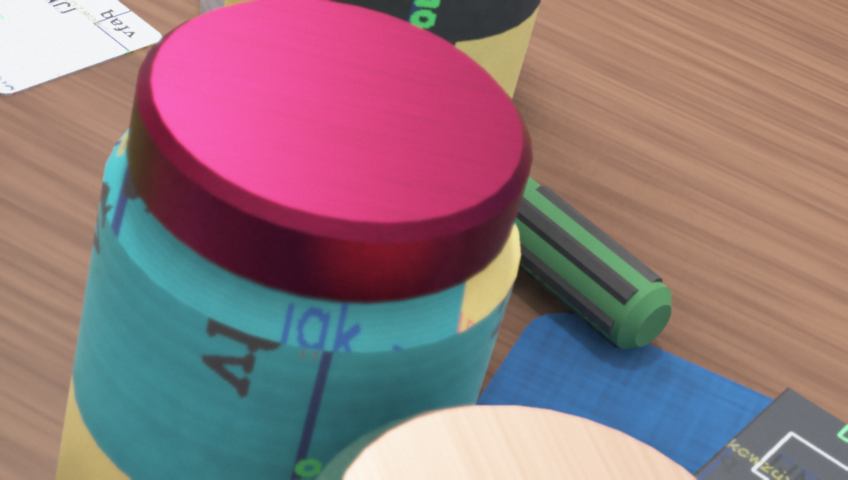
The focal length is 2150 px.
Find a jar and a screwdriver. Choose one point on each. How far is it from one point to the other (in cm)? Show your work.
Jar: pixel (292, 245), depth ≈ 29.4 cm
Screwdriver: pixel (589, 271), depth ≈ 50.1 cm
Gap across the image ≈ 5.7 cm
Depth gap = 50.1 - 29.4 = 20.7 cm
Total distance = sqrt(gap across the image^2 + depth gap^2) = sqrt(5.7^2 + 20.7^2) = 21.5 cm
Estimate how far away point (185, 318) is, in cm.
30.5
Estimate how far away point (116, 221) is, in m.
0.313
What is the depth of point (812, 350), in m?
0.525
